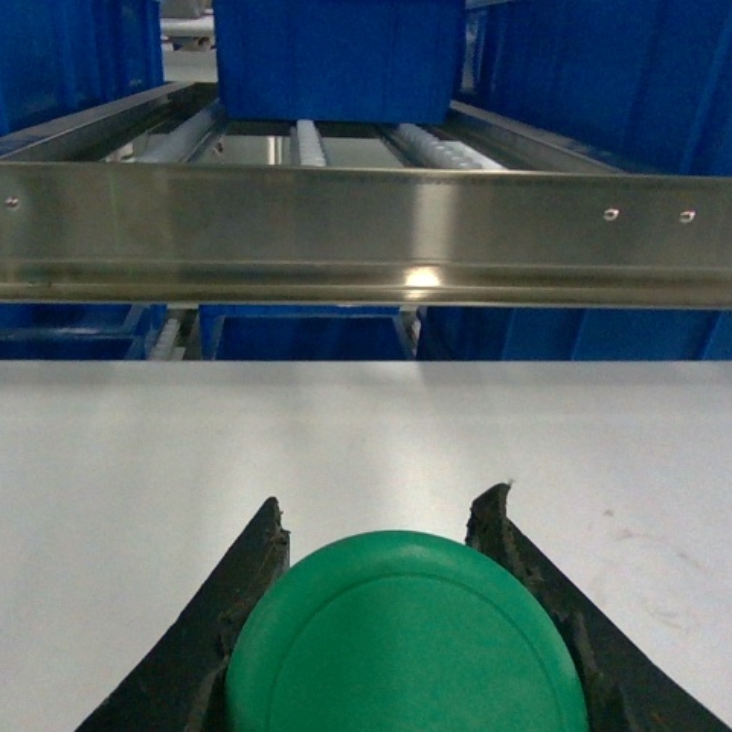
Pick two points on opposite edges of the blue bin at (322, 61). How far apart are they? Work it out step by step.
True size ≈ 32.7 cm
Endpoints: (218, 61), (461, 61)
Size in pixels = 461 - 218 = 243 px
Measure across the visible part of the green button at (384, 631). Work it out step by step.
True size ≈ 3.5 cm
Endpoints: (243, 631), (555, 631)
Size in pixels = 555 - 243 = 312 px
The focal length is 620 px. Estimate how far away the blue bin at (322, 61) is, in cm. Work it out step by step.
Depth = focal length × true size / size in pixels = 620 × 32.7 / 243 = 83.4 cm
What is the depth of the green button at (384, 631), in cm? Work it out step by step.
Depth = focal length × true size / size in pixels = 620 × 3.5 / 312 = 7.0 cm
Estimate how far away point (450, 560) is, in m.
0.071
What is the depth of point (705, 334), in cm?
85.2
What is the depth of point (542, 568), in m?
0.077
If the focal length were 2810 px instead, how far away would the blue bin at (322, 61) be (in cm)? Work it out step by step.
Depth = focal length × true size / size in pixels = 2810 × 32.7 / 243 = 378.1 cm
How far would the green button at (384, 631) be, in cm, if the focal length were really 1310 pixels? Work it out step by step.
Depth = focal length × true size / size in pixels = 1310 × 3.5 / 312 = 14.7 cm
